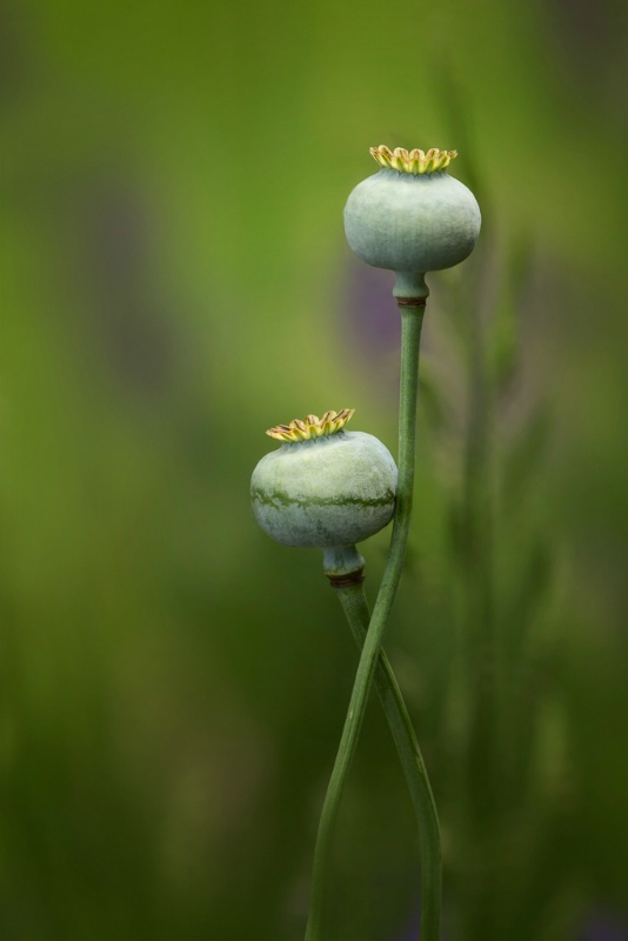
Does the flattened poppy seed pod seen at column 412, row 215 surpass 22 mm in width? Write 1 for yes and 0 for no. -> 1
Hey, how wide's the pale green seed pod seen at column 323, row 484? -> roughly 39 mm
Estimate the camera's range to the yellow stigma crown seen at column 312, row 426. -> roughly 496 mm
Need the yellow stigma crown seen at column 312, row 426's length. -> roughly 24 mm
